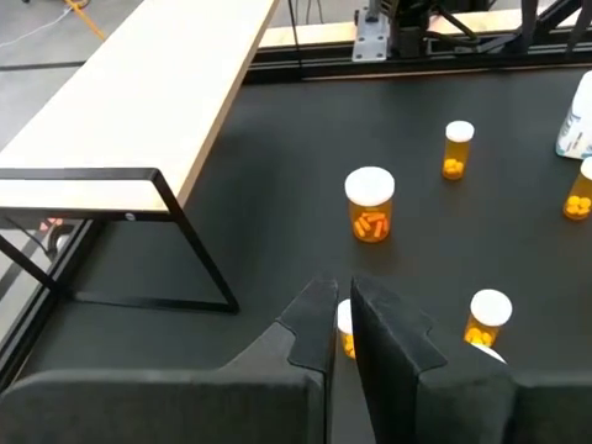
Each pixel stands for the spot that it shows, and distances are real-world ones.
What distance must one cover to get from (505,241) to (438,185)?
0.096 metres

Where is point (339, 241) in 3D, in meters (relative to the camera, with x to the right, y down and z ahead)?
(0.046, 0.020, 0.420)

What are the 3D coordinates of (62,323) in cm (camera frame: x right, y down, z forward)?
(-24.0, 10.5, 41.1)

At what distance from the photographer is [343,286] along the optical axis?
1.263 feet

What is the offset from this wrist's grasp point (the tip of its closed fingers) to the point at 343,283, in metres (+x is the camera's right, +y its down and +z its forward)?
(0.034, 0.039, 0.278)

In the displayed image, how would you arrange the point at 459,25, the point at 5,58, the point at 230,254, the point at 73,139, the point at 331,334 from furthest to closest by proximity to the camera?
the point at 5,58
the point at 459,25
the point at 230,254
the point at 73,139
the point at 331,334

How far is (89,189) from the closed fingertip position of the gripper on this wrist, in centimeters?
26.2

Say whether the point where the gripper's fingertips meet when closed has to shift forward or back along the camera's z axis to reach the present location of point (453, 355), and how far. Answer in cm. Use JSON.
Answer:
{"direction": "back", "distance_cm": 4.7}

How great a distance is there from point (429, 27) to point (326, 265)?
45.4cm

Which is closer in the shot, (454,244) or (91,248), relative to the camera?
(454,244)

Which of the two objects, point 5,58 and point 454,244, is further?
point 5,58

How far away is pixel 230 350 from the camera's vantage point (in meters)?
0.362

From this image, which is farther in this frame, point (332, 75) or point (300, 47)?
point (300, 47)

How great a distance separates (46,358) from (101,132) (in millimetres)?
226

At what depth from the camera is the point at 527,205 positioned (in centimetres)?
40.7

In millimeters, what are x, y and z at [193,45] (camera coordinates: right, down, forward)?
(-112, -192, 437)

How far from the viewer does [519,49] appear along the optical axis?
555 mm

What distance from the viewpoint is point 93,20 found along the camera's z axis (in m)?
3.337

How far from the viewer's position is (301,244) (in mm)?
426

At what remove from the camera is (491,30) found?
2.047 feet

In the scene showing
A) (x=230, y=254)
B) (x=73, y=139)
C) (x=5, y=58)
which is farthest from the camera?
(x=5, y=58)

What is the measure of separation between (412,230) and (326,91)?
285mm

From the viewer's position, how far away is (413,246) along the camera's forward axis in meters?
0.400

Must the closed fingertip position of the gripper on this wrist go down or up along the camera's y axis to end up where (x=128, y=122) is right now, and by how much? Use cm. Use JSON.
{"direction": "up", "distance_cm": 10.8}

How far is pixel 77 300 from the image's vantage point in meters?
0.426

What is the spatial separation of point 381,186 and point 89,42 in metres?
3.505

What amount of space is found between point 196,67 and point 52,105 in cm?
14.9
